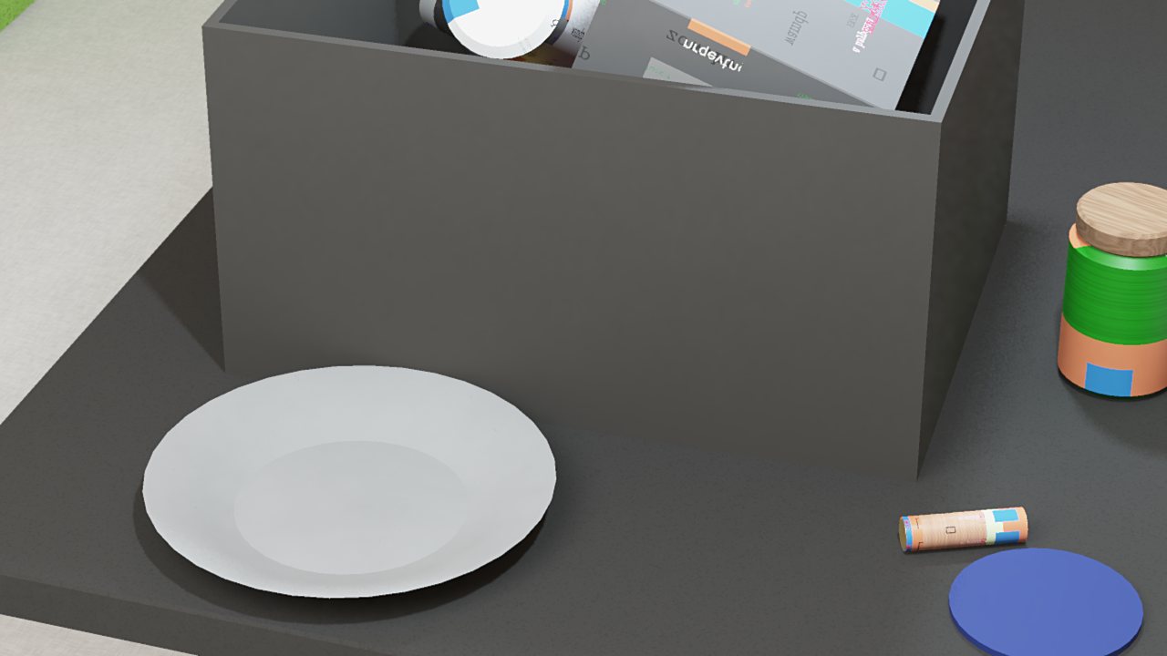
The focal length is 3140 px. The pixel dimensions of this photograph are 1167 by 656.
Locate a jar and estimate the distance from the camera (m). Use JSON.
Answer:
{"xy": [1117, 292], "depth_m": 1.728}

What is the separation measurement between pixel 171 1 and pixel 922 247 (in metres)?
2.20

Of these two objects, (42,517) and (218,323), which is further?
(218,323)

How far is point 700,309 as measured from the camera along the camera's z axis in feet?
5.51

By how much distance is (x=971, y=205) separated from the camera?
1.76m

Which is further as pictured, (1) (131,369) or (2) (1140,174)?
(2) (1140,174)

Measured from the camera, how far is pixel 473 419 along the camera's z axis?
5.649 feet

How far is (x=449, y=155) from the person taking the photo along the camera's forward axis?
1.68 meters

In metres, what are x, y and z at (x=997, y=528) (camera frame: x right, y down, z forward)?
(0.216, 0.105, 1.638)

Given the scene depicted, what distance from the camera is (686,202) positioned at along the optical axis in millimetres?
1649

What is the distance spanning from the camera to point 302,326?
1760 millimetres

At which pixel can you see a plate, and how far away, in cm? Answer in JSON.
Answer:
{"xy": [349, 481], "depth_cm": 169.2}

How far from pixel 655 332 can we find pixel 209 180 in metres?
1.69

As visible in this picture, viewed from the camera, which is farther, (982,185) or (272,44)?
(982,185)

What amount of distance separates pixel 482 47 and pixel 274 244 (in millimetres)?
159

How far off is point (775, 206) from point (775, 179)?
1.6cm

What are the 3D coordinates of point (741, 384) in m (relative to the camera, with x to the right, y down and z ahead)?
(0.086, 0.030, 1.697)

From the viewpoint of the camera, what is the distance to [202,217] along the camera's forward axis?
194.6cm

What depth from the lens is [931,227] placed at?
5.302 feet
